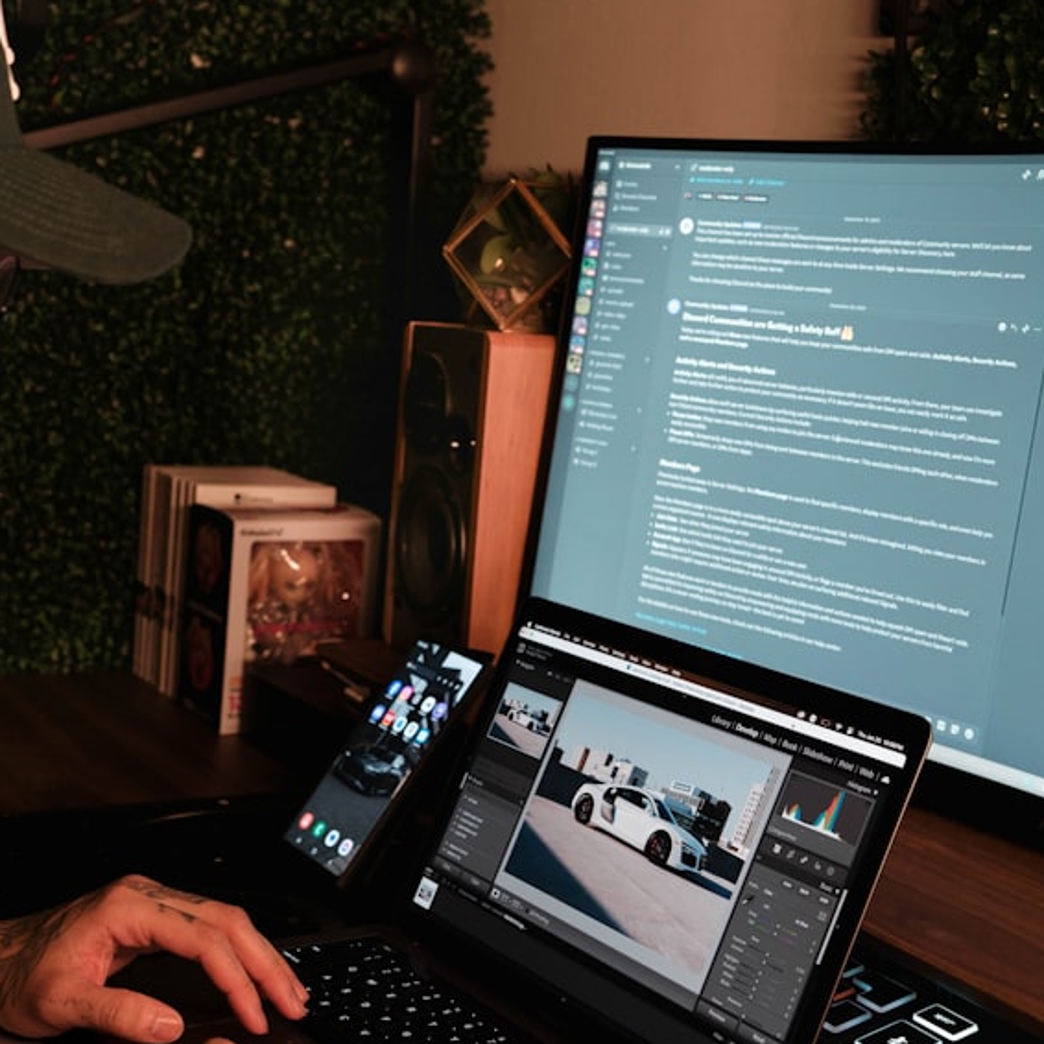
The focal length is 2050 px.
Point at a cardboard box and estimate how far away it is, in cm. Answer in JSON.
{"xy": [270, 594], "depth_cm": 155.7}
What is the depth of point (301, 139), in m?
1.763
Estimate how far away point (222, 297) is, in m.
1.752
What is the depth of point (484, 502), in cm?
143.1
